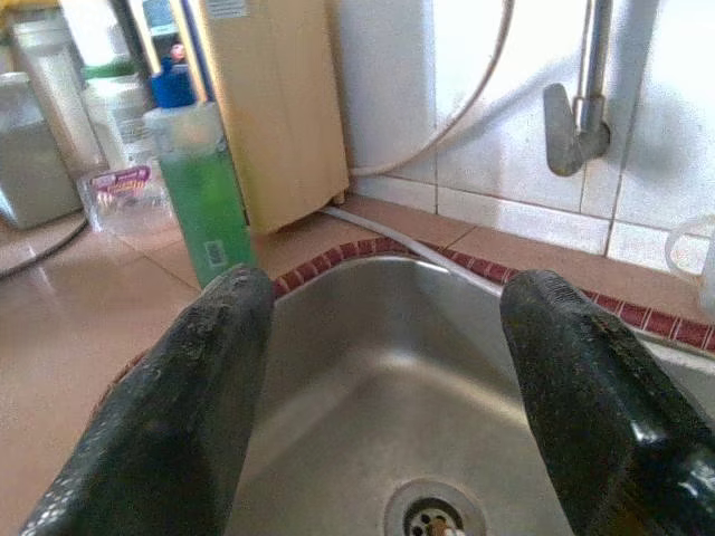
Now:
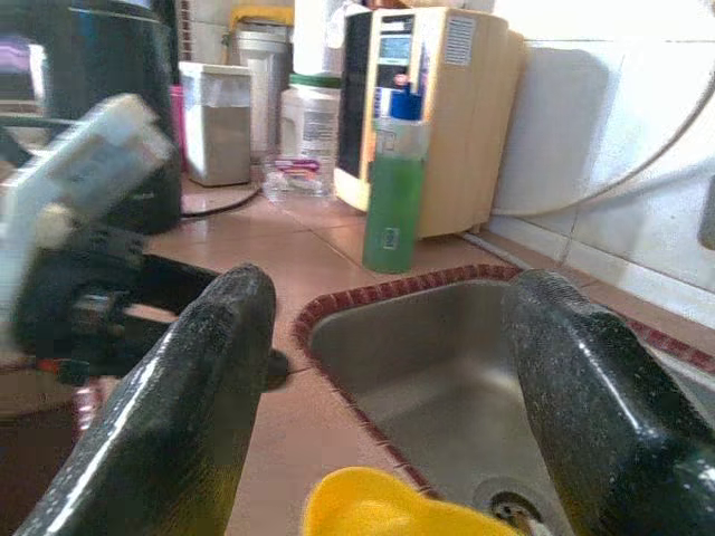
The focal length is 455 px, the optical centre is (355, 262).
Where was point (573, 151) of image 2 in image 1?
[410, 86]
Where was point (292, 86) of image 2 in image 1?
[88, 83]
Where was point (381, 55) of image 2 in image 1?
[150, 24]
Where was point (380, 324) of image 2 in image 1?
hidden
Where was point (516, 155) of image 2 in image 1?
[357, 104]
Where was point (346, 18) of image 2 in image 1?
out of view
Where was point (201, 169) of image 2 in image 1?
[9, 210]
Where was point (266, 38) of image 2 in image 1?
[50, 27]
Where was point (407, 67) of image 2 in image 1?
[177, 34]
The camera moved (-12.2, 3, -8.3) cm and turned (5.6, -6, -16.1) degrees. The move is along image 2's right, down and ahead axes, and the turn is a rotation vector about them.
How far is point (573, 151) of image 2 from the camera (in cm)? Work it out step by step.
Same point in image 1: (410, 86)
Lens distortion: small
Corrected for the turn = (410, 86) rotated by (-5.6, 6, 16.1) degrees = (497, 160)
Disparity in x = 497 − 573 = -76 px
Pixels from centre = 497 − 355 = 142 px
Depth = (focal length × move right − pixels from centre × move ahead) / disparity = (455 × (-12.2) − 142 × (-8.3)) / (-76) = (-5551 − (-1178.6)) / (-76) = -4372.4 / (-76) = 57.5 cm
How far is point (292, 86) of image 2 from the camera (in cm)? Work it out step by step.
Same point in image 1: (88, 83)
Lens distortion: small
Corrected for the turn = (88, 83) rotated by (-5.6, 6, 16.1) degrees = (205, 85)
Disparity in x = 205 − 292 = -87 px
Pixels from centre = 205 − 355 = -150 px
Depth = (focal length × move right − pixels from centre × move ahead) / disparity = (455 × (-12.2) − (-150) × (-8.3)) / (-87) = (-5551 − 1245) / (-87) = -6796 / (-87) = 78.1 cm
